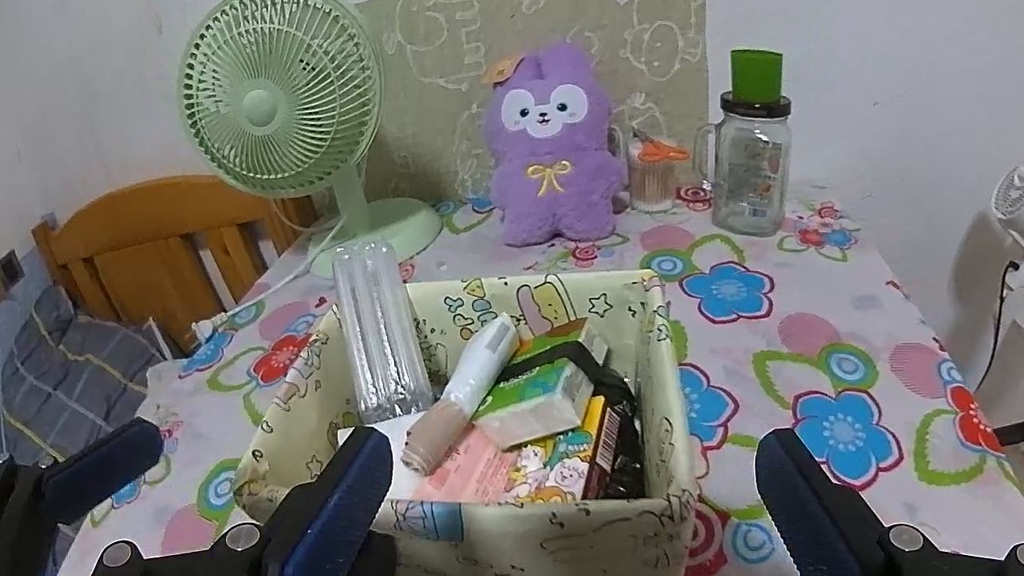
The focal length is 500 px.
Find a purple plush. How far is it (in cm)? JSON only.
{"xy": [556, 180], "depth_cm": 48.1}
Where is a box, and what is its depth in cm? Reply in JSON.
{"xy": [601, 551], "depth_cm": 16.9}
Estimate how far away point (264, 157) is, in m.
0.38
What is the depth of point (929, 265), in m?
0.64
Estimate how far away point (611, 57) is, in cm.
52.8
